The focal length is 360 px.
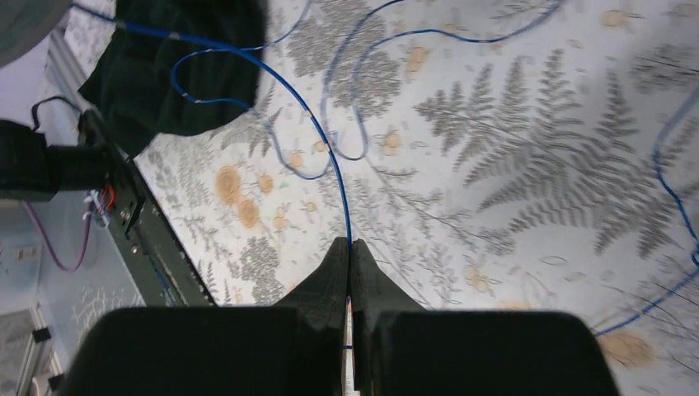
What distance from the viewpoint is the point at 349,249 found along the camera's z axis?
4.97 inches

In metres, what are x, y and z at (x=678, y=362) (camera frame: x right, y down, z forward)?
(0.164, 0.080, 0.177)

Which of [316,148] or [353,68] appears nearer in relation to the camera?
[353,68]

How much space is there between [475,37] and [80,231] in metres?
0.666

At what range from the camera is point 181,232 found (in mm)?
421

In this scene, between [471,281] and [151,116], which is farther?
[151,116]

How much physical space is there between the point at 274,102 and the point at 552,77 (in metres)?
0.222

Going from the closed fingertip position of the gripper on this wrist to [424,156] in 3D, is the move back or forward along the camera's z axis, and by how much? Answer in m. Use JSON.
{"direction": "forward", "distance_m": 0.096}

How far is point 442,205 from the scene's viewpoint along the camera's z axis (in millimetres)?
241

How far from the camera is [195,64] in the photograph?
1.058ft

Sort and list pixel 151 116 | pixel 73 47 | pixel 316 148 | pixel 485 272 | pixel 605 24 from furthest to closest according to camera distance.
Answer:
pixel 73 47, pixel 151 116, pixel 316 148, pixel 485 272, pixel 605 24

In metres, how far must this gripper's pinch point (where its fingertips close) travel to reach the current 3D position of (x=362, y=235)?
0.130

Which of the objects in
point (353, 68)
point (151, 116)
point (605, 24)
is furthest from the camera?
point (151, 116)

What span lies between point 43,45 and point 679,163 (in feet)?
2.838

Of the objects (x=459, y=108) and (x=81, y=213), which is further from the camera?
(x=81, y=213)

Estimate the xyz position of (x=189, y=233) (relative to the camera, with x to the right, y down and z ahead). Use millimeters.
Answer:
(-190, 36, 413)

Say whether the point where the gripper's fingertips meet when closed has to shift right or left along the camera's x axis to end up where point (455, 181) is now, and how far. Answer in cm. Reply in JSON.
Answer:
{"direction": "right", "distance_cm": 6.8}

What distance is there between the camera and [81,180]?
46.8 centimetres

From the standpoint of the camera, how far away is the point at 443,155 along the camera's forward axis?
0.238 m

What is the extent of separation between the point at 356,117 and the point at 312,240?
11.0 cm

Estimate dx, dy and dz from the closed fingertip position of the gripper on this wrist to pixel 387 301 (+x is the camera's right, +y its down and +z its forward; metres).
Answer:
(0.009, 0.004, -0.068)

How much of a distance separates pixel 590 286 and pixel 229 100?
298mm

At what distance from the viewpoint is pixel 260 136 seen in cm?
33.5

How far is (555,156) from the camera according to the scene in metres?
0.201

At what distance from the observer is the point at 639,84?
178mm

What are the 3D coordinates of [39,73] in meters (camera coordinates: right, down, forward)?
(-0.568, -0.234, 0.640)

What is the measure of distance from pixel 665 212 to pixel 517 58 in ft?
0.370
